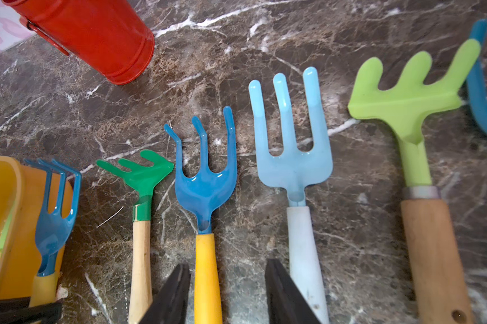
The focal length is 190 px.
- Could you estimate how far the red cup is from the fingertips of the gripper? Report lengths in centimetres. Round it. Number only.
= 26
